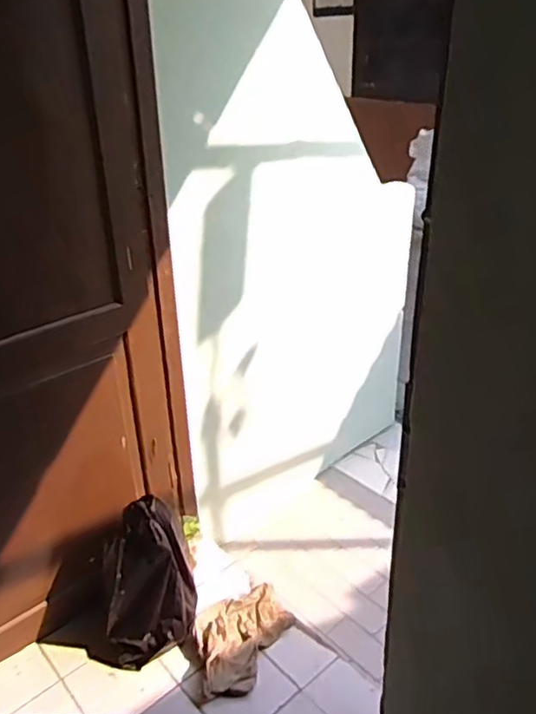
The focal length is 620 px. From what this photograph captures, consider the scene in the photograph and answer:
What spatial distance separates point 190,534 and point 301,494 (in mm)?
603

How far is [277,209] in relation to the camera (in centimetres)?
188.1

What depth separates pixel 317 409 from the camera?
235.5 cm

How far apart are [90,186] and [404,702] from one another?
4.052ft

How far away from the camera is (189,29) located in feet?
4.65

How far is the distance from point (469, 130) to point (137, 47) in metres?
0.87

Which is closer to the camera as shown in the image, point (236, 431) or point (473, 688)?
point (473, 688)

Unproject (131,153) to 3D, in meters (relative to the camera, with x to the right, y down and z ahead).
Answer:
(-0.312, -0.464, 1.400)

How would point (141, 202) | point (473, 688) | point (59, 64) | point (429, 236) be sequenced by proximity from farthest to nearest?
point (141, 202), point (59, 64), point (473, 688), point (429, 236)

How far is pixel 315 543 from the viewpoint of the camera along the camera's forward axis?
2.22m

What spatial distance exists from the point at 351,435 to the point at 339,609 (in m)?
0.73

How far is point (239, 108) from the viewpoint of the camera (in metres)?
1.63

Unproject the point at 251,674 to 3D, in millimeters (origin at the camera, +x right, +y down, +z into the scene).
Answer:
(-41, 766, 1520)

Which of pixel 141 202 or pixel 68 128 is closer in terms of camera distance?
pixel 68 128

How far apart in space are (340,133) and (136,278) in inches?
33.88

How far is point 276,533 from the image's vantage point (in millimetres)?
2222

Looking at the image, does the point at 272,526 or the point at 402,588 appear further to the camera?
the point at 272,526

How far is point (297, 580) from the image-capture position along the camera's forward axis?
6.708 ft

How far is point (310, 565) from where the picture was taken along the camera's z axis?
212.4cm

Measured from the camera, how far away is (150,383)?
1.63 m

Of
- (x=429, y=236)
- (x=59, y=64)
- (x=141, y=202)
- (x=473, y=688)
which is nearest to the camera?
(x=429, y=236)

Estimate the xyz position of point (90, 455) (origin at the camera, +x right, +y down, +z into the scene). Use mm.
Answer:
(-447, 249, 1563)

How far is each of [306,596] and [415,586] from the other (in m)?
0.96
